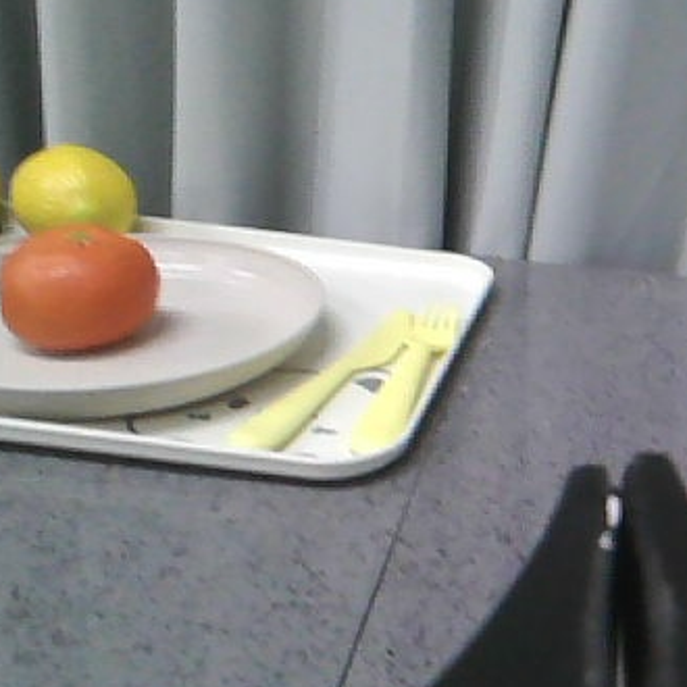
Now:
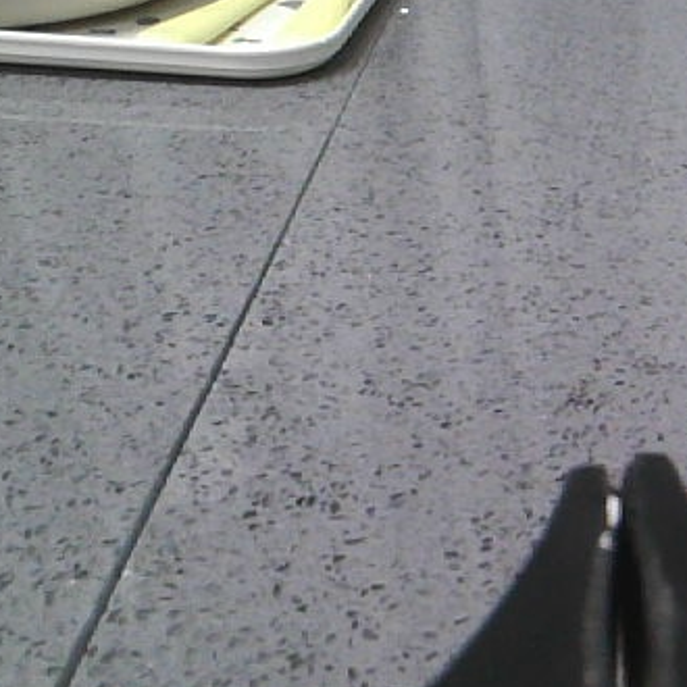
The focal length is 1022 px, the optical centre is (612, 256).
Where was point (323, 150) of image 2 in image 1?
[383, 572]
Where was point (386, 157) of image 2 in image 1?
[437, 583]
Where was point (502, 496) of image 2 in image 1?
out of view
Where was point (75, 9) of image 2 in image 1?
[178, 399]
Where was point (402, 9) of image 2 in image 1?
[463, 386]
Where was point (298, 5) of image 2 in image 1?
[374, 386]
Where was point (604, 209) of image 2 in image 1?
hidden
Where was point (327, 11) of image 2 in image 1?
[399, 401]
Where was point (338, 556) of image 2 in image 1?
out of view
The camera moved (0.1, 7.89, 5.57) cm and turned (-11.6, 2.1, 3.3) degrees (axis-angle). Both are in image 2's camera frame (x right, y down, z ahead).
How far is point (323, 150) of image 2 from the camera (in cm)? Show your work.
Same point in image 1: (383, 572)
Lens distortion: small
Corrected for the turn = (383, 572) rotated by (11.6, -2.1, -3.3) degrees = (366, 371)
Disparity in y = 371 - 150 = 221 px
Pixels from centre = 371 - 256 = 115 px
Depth = (focal length * move down - pixels from centre * move ahead) / disparity = (1022 * 7.89 - 115 * 5.57) / 221 = (8063.58 - 640.55) / 221 = 7423.03 / 221 = 33.6 cm
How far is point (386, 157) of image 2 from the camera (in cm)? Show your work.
Same point in image 1: (437, 583)
Lens distortion: small
Corrected for the turn = (437, 583) rotated by (11.6, -2.1, -3.3) degrees = (419, 378)
Disparity in y = 378 - 157 = 221 px
Pixels from centre = 378 - 256 = 122 px
Depth = (focal length * move down - pixels from centre * move ahead) / disparity = (1022 * 7.89 - 122 * 5.57) / 221 = (8063.58 - 679.54) / 221 = 7384.04 / 221 = 33.4 cm
